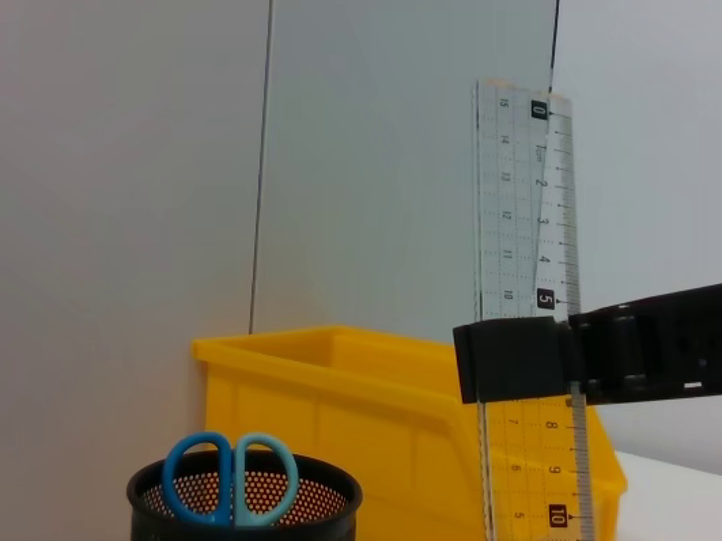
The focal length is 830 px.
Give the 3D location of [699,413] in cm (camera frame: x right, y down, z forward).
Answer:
(30.4, 12.9, 76.5)

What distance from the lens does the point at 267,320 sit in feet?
1.773

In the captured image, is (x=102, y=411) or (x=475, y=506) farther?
(x=102, y=411)

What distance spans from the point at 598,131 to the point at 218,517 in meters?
0.630

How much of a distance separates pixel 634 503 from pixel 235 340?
33.6cm

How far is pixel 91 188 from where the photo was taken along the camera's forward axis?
1.395 ft

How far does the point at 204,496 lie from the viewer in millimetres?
326

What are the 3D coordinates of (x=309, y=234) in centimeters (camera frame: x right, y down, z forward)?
(-3.5, -2.5, 56.7)

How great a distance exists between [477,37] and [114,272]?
0.420 m

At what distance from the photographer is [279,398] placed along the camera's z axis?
0.451 m

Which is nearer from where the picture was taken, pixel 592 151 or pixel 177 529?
pixel 177 529

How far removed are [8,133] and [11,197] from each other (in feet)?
0.099

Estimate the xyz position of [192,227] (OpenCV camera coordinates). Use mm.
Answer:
(-99, -25, 481)

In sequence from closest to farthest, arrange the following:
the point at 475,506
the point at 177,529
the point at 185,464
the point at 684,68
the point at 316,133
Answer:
the point at 177,529
the point at 185,464
the point at 475,506
the point at 316,133
the point at 684,68

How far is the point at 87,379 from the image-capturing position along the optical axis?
434mm

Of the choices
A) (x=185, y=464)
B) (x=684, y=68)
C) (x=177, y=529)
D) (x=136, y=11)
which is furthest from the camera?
(x=684, y=68)

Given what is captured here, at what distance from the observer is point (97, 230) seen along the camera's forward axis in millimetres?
430

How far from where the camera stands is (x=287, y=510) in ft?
1.035

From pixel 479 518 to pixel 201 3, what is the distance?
31.6cm

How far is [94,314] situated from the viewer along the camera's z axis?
434 millimetres

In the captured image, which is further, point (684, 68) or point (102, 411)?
point (684, 68)

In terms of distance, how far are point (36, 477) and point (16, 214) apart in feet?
0.436

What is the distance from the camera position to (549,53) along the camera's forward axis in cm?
83.9
